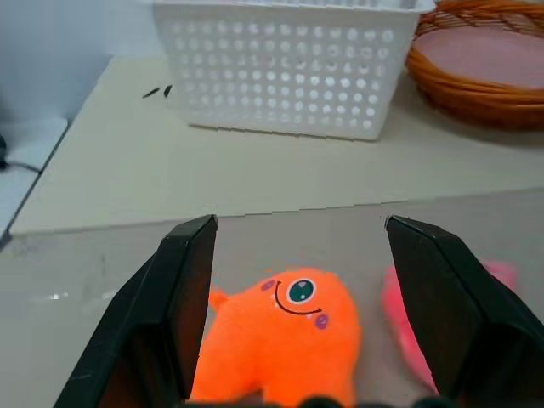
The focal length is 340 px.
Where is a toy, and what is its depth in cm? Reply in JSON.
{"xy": [284, 337], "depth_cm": 18.7}
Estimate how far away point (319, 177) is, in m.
0.33
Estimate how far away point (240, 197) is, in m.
0.32
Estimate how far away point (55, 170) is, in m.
0.36
